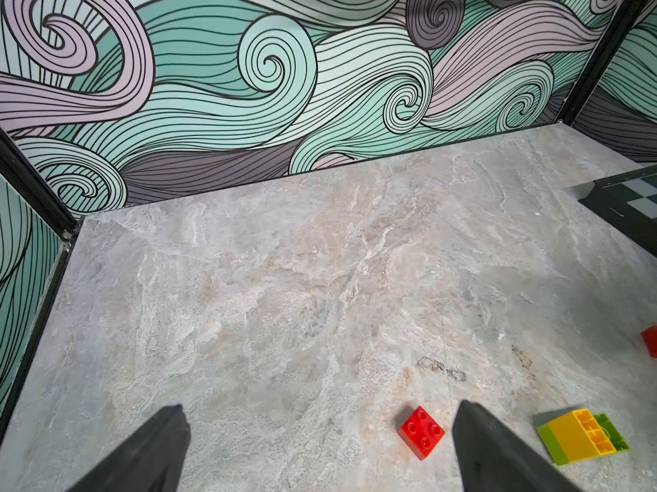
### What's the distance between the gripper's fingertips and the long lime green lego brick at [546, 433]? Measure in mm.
327 millimetres

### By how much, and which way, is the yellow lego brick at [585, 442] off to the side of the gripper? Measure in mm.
right: 246 millimetres

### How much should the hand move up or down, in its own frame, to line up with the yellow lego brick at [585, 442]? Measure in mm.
down: 173 millimetres

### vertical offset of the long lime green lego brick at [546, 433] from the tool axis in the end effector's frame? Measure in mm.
down: 195 millimetres

